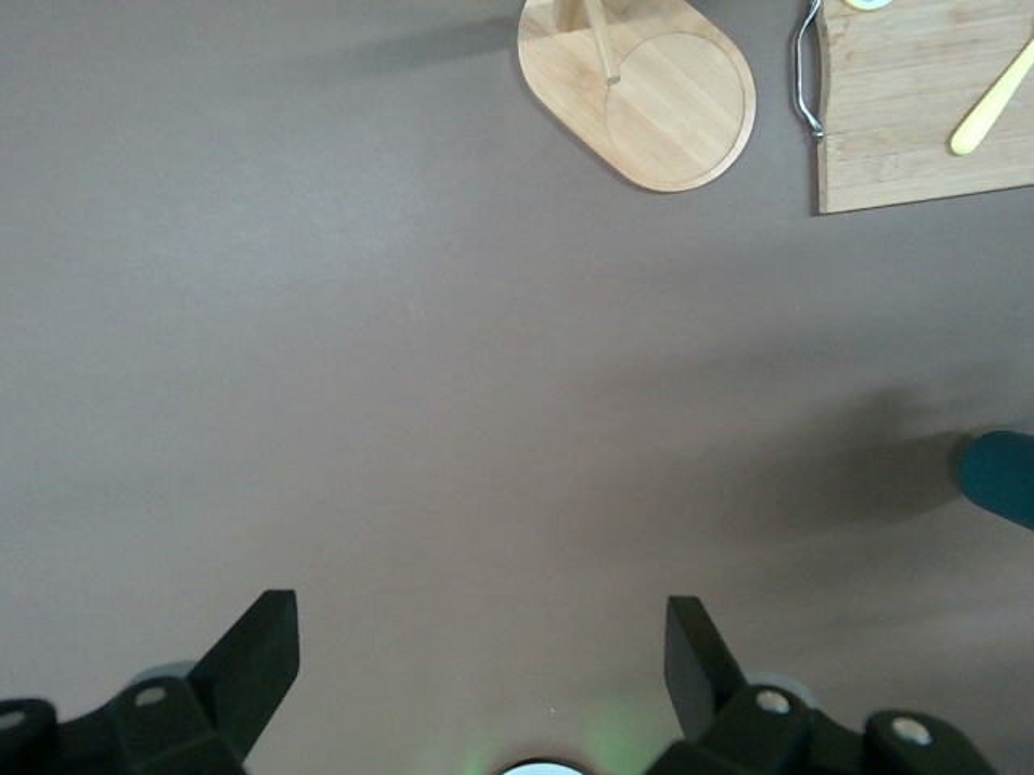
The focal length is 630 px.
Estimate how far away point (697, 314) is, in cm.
58.1
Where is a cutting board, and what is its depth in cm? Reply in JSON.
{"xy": [907, 65], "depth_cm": 51.3}
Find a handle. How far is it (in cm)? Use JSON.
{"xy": [971, 133], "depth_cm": 52.1}
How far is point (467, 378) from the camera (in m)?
0.596
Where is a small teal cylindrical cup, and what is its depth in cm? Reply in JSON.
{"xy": [996, 469], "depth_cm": 56.5}
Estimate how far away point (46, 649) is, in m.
0.670
